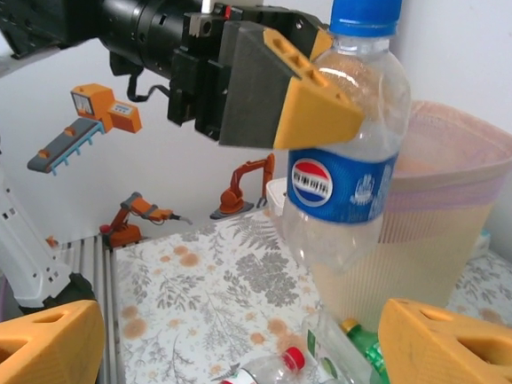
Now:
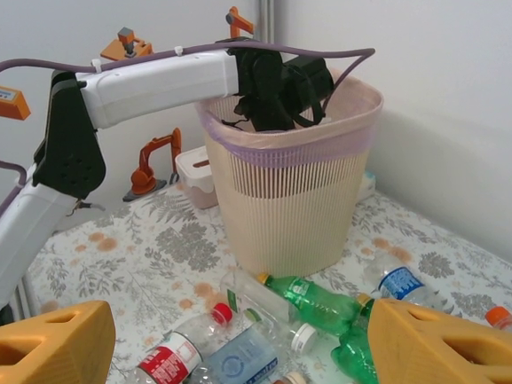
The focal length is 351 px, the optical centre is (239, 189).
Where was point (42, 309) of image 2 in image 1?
[122, 312]
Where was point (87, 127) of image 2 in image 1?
moved
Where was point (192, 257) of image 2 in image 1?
[270, 289]
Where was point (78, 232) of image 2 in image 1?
[165, 243]
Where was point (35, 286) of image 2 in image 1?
[120, 288]
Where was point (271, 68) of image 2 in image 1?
moved
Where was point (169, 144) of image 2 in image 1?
[261, 168]
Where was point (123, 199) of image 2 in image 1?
[210, 216]
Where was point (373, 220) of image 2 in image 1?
[482, 286]
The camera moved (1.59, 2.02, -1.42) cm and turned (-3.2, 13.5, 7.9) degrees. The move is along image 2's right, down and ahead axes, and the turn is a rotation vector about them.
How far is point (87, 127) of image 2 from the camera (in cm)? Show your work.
Same point in image 1: it moved, so can't triangulate
Depth ≈ 37.4 cm
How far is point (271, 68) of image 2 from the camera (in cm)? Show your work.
Same point in image 1: it moved, so can't triangulate
Depth ≈ 43.1 cm
